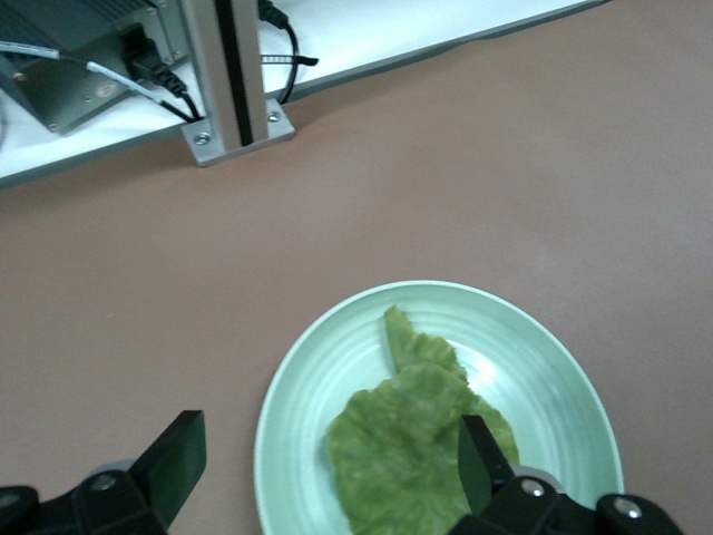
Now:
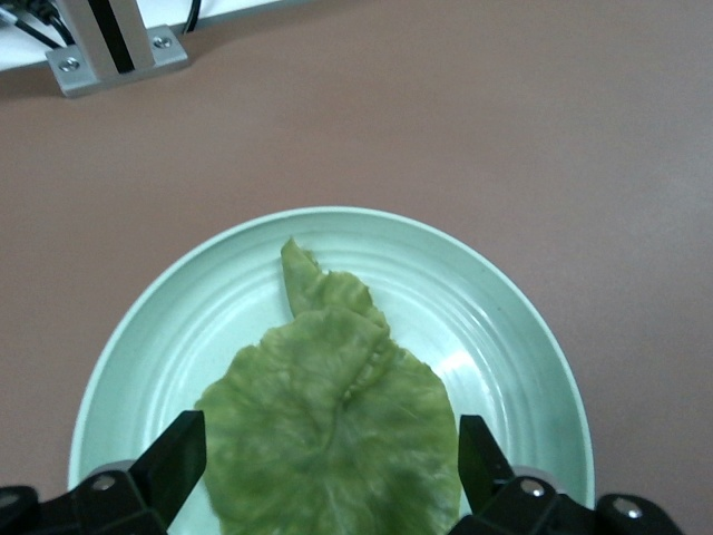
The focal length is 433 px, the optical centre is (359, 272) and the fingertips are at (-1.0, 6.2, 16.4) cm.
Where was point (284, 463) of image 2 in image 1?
[395, 482]
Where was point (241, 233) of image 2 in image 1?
[354, 302]
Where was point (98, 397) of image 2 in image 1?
[268, 429]
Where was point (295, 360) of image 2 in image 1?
[402, 405]
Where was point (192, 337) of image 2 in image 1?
[321, 380]
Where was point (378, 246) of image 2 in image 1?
[458, 310]
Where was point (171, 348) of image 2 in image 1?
[307, 389]
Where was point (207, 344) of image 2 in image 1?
[333, 387]
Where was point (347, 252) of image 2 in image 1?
[433, 313]
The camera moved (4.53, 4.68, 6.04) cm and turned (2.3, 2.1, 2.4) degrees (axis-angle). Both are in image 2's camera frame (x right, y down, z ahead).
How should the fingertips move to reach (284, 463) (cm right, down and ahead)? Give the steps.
Match in image 1: (395, 482)
Lens distortion: small
Corrected for the turn = (395, 482) rotated by (-2.3, -2.1, -2.4) degrees = (389, 502)
Parallax in x = 389 - 284 = 105 px
Pixels from centre = 389 - 359 = 30 px
Depth = (focal length × move right - pixels from centre × move ahead) / parallax = (433 × 4.53 - 30 × 6.04) / 105 = (1961.49 - 181.2) / 105 = 1780.29 / 105 = 17.0 cm
Right of the camera = (x - centre x) × depth / focal length = (284 - 359) × 17.0 / 433 = -2.9 cm
Down from the camera = (y - centre y) × depth / focal length = (463 - 272) × 17.0 / 433 = 7.5 cm
From the fingertips = (right, down, depth) - fingertips = (-2.9, 7.5, 17.0) - (-1.0, 6.2, 16.4) = (-1.9, 1.3, 0.6) cm
Between the fingers? maybe
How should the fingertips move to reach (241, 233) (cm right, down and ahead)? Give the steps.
Match in image 1: (354, 302)
Lens distortion: small
Corrected for the turn = (354, 302) rotated by (-2.3, -2.1, -2.4) degrees = (340, 320)
Parallax in x = 340 - 241 = 99 px
Pixels from centre = 340 - 359 = -19 px
Depth = (focal length × move right - pixels from centre × move ahead) / parallax = (433 × 4.53 - (-19) × 6.04) / 99 = (1961.49 - (-114.76)) / 99 = 2076.25 / 99 = 21.0 cm
Right of the camera = (x - centre x) × depth / focal length = (241 - 359) × 21.0 / 433 = -5.7 cm
Down from the camera = (y - centre y) × depth / focal length = (233 - 272) × 21.0 / 433 = -1.9 cm
From the fingertips = (right, down, depth) - fingertips = (-5.7, -1.9, 21.0) - (-1.0, 6.2, 16.4) = (-4.7, -8.1, 4.6) cm
Between the fingers? no
